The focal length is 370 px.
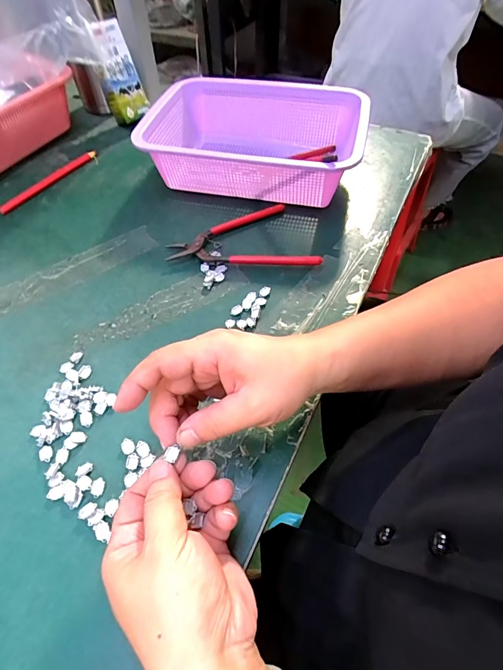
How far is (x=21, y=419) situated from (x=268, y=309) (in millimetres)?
238

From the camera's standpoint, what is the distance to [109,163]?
51.7 cm

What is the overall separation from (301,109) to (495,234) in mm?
1412

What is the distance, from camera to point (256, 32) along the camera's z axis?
1.45m

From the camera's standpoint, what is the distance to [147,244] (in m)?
0.43

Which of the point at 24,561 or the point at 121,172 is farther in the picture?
the point at 121,172

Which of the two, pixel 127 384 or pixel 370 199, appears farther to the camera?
pixel 370 199

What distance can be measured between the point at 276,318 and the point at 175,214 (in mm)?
200

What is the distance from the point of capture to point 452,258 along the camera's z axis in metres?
1.49

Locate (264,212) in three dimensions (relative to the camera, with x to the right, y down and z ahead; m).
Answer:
(0.016, -0.147, 0.443)

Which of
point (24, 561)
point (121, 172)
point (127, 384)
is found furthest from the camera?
point (121, 172)

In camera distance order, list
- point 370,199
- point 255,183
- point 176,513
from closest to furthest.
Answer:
point 176,513, point 255,183, point 370,199

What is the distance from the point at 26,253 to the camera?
42.7 cm

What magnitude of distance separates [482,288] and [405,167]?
0.29 meters

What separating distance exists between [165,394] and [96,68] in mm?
525

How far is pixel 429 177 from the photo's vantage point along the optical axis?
125.3 centimetres

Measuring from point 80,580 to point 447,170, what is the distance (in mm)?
1466

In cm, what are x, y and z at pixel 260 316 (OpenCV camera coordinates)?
(0.9, -1.8, 36.2)

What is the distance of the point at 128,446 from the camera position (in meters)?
0.29

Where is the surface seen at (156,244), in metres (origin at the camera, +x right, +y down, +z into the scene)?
(-0.109, -0.104, 0.425)

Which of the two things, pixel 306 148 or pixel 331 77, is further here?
pixel 331 77

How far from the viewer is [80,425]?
0.982 feet

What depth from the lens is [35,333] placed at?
1.175ft
